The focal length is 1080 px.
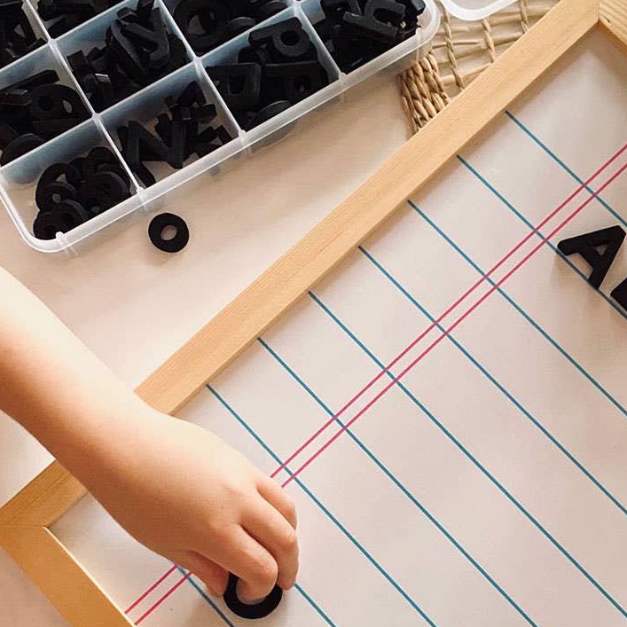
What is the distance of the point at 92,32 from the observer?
688mm

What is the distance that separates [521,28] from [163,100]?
0.23m

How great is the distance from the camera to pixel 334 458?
606mm

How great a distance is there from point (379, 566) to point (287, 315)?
0.50ft

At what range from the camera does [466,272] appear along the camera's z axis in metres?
0.63

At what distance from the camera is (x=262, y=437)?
2.01 feet

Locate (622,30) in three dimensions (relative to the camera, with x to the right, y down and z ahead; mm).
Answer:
(181, -165, 644)

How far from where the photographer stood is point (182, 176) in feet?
2.15

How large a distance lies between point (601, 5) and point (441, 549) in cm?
33

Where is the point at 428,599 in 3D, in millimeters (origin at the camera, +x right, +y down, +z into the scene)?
(63, 156, 576)

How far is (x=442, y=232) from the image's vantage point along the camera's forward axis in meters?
0.64

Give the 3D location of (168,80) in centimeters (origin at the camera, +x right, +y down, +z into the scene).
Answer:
(-9, -14, 66)

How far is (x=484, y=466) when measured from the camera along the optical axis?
59 centimetres

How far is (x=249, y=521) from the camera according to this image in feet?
1.89

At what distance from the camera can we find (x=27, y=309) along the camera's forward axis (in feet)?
2.06

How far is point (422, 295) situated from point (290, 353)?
84 millimetres

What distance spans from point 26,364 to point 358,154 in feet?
0.77

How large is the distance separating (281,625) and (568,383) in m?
0.21
